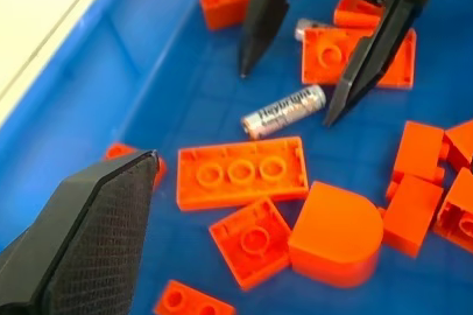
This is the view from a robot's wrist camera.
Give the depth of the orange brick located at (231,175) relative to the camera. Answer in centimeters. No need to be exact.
About 21 cm from the camera.
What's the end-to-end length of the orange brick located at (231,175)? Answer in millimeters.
Maybe 60 mm.
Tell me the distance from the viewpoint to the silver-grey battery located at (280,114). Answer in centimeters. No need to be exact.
About 23 cm from the camera.
